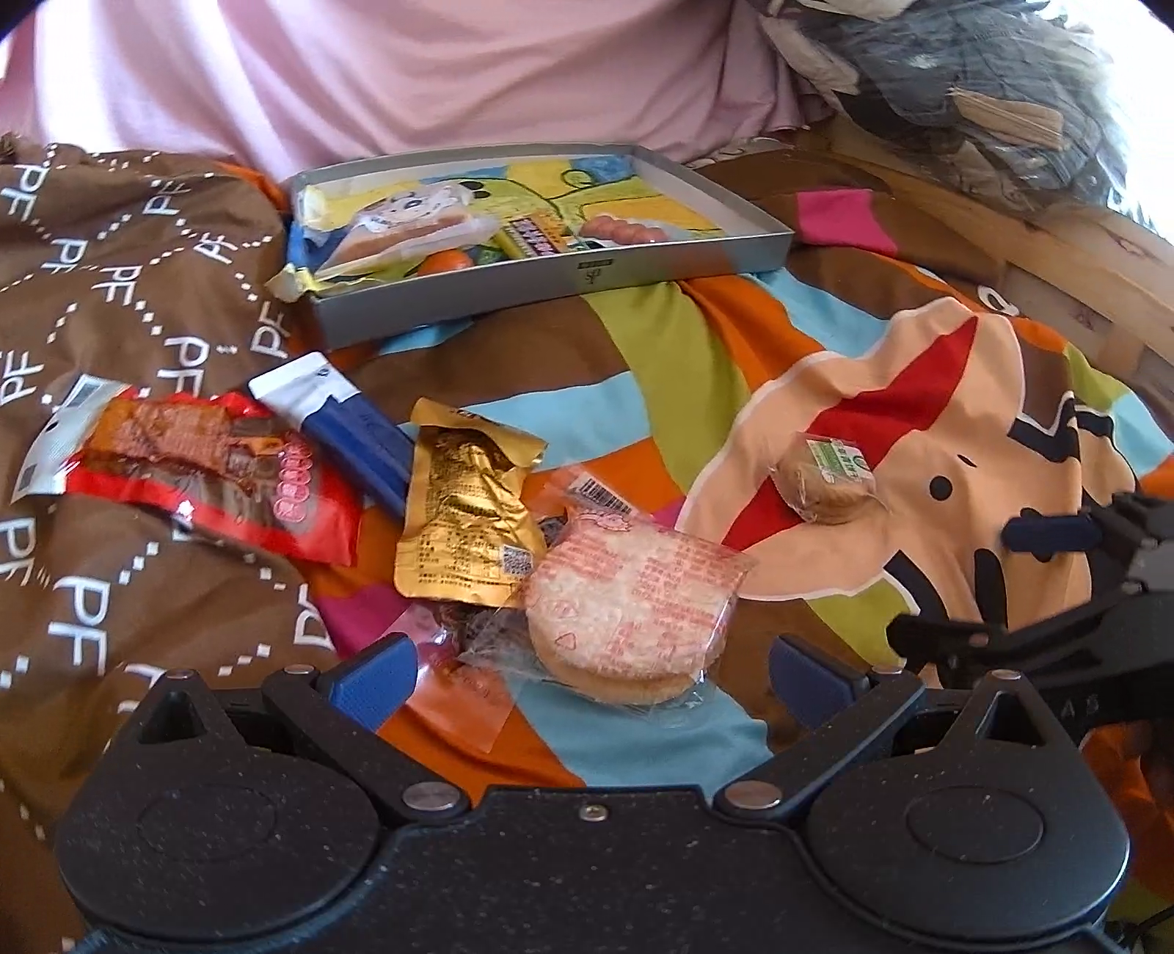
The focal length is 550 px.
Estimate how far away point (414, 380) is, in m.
0.290
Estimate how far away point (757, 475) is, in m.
0.282
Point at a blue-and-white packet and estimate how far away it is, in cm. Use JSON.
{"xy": [338, 418], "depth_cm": 22.4}
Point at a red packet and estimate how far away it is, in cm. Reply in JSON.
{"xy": [213, 470], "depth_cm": 18.0}
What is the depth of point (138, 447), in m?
0.159
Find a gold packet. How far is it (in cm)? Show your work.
Position in the image: (461, 505)
Opposite edges: (407, 497), (528, 510)
Apparent size = √((528 - 407)² + (510 - 497)²) = 122 px
Physical size ≈ 5.1 cm
Distance from the camera = focal length × physical size / apparent size = 550 × 5.1 / 122 = 23.0 cm
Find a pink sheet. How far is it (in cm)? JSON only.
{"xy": [439, 66], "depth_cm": 37.6}
